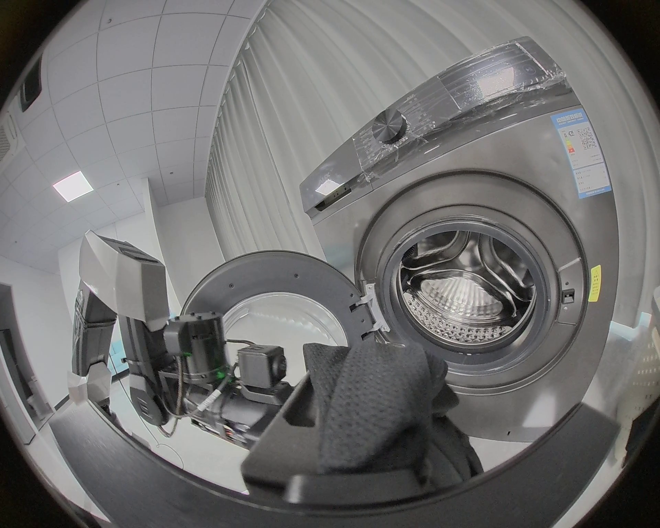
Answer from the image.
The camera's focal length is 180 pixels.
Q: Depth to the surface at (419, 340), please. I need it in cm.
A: ~39.3 cm.
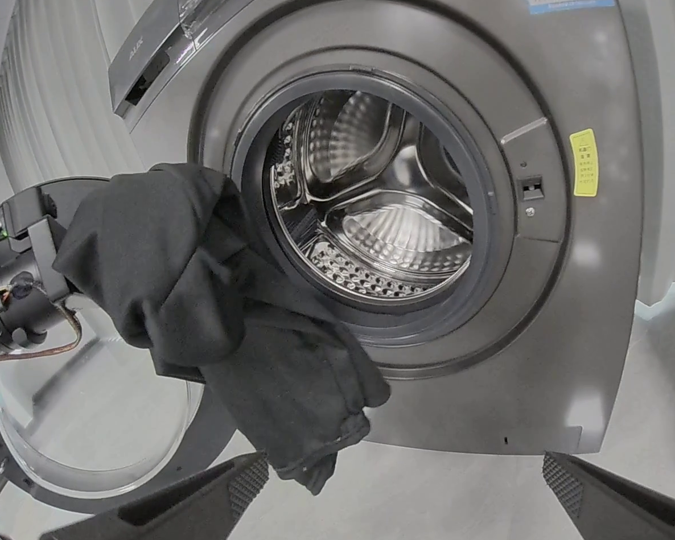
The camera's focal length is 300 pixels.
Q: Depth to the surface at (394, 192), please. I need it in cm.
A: ~59.7 cm.
